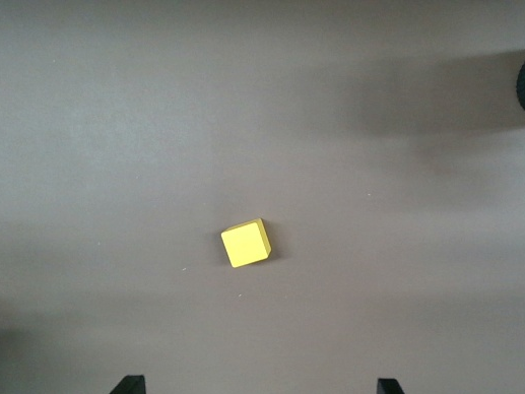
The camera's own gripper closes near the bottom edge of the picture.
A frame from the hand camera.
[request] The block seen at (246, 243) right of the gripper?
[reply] no
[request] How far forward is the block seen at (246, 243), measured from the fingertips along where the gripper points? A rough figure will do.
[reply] Along the tool axis, the block seen at (246, 243) sits beyond the tool tip by 0.35 meters.
